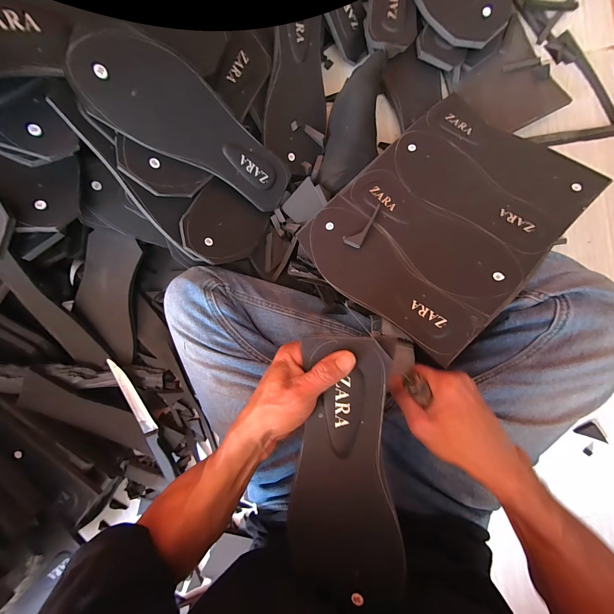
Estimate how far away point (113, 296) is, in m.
0.423
